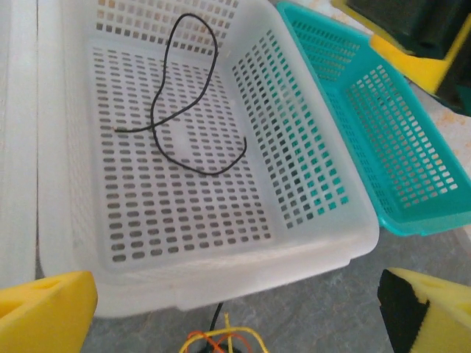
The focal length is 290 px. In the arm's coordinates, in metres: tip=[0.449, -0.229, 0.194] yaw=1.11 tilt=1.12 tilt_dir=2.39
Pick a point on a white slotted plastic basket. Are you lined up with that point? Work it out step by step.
White slotted plastic basket: pixel (167, 235)
Going straight down, the gripper lands at: (123, 333)
Error right in the picture ≈ 0.023 m
Error up in the picture ≈ 0.080 m
Picture right, in the arm's axes = (cos(yaw), sin(yaw)) = (cos(1.11), sin(1.11)) = (0.445, 0.896)
Picture up, in the arm's axes = (-sin(yaw), cos(yaw)) = (-0.896, 0.445)
Move = error right × picture right + error up × picture up = 0.023 × (0.445, 0.896) + 0.080 × (-0.896, 0.445) = (-0.061, 0.056) m
Goal = tip + move = (0.449, -0.229) + (-0.061, 0.056) = (0.388, -0.173) m
Length of the move = √((-0.061)² + 0.056²) = 0.083 m
Lined up (within 0.02 m)? 0.083 ≥ 0.02, so no
